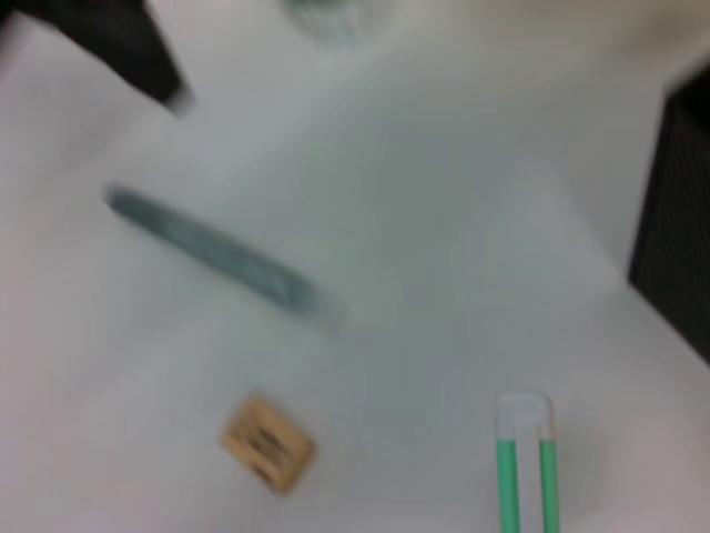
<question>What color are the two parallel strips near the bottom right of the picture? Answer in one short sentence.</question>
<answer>The two strips are green.</answer>
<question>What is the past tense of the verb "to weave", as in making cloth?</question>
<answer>Wove</answer>
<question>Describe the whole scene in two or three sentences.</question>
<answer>Several objects are spread out on a pale surface, and much of the picture is blurry. There is a long grey-green stick, a small tan block with dark markings, a U-shaped item with colored legs, and a black object at the right edge. Another dark shape reaches in from the top left corner.</answer>
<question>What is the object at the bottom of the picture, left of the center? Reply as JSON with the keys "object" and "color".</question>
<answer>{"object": "small block with dark markings", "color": "tan"}</answer>
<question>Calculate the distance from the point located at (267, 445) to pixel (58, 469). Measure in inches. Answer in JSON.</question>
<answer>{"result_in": 3.9}</answer>
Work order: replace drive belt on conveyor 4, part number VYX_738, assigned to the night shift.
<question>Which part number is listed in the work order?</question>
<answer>VYX_738</answer>
